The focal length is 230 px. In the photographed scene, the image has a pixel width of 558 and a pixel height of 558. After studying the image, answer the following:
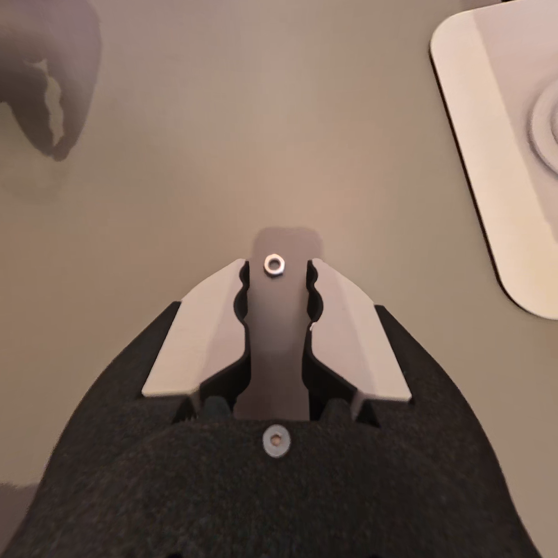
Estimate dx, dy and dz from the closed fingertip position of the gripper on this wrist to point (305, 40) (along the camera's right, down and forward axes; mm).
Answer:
(21, -180, 43)

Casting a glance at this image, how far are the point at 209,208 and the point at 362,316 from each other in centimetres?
13.6

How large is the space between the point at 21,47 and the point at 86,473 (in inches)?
13.62

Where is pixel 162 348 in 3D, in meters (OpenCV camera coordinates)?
(-0.036, 0.022, 0.073)

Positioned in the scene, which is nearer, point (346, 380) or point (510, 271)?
point (346, 380)

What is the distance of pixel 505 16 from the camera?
171mm

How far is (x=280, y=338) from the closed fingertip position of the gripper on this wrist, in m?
0.050

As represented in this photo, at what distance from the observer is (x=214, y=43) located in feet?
0.631

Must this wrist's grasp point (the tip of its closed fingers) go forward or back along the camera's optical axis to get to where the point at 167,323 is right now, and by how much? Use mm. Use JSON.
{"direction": "back", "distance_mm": 62}

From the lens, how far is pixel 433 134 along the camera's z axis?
16.8 centimetres

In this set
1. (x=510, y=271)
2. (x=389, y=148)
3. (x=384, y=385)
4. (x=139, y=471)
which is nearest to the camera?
(x=139, y=471)

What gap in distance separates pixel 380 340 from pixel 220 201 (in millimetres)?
145

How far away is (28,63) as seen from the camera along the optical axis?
0.667ft

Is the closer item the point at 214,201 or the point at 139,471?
the point at 139,471

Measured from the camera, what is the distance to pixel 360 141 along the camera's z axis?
0.171 meters

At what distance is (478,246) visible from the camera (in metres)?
0.154

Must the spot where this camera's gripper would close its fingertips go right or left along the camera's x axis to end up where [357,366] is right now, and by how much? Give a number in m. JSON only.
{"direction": "right", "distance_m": 0.023}

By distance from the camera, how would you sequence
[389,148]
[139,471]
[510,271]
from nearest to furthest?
[139,471], [510,271], [389,148]

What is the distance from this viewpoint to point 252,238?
0.549 ft

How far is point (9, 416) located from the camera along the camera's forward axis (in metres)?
0.162

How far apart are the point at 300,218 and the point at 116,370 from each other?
0.447 feet

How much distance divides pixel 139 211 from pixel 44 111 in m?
0.128

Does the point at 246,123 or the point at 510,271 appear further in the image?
the point at 246,123

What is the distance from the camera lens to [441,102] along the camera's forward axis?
170 mm

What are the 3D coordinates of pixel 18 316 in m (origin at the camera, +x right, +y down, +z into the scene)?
(-0.192, 0.027, 0.172)

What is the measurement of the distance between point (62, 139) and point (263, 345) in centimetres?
23.1

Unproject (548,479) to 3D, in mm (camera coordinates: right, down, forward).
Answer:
(153, 114, 133)
